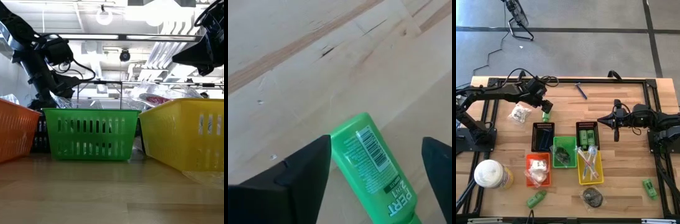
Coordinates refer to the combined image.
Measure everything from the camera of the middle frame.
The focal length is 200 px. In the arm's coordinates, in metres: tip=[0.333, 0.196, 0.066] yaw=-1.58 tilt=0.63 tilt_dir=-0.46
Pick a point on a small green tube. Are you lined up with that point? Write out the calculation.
Small green tube: pixel (373, 168)
Going straight down, the gripper lands at: (362, 150)
Offset right in the image: about 0.009 m
Offset up in the image: about -0.012 m
Image right, in the arm's axes = (cos(yaw), sin(yaw)) = (cos(-1.58), sin(-1.58)) = (-0.009, -1.000)
Image up, in the arm's axes = (-sin(yaw), cos(yaw)) = (1.000, -0.009)
Move = offset right * image right + offset up * image up = 0.009 * (-0.009, -1.000) + (-0.012) * (1.000, -0.009) = (-0.012, -0.009) m
Target = tip + move = (0.333, 0.196) + (-0.012, -0.009) = (0.321, 0.187) m
Distance to move = sqrt((-0.012)^2 + (-0.009)^2) = 0.015 m
Lined up (within 0.02 m)? 0.015 < 0.02, so yes
